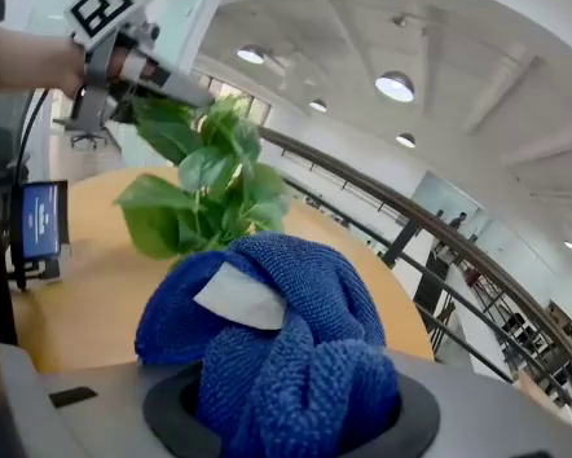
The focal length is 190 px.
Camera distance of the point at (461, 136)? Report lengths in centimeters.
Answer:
389.4 cm
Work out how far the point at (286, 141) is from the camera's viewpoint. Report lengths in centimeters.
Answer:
111.2 cm
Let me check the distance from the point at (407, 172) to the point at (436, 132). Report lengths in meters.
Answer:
1.405 m
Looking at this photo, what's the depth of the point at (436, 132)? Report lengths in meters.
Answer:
4.247 m
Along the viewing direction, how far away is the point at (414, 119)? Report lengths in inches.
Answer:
173.5 in
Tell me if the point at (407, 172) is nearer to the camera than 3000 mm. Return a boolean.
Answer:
False
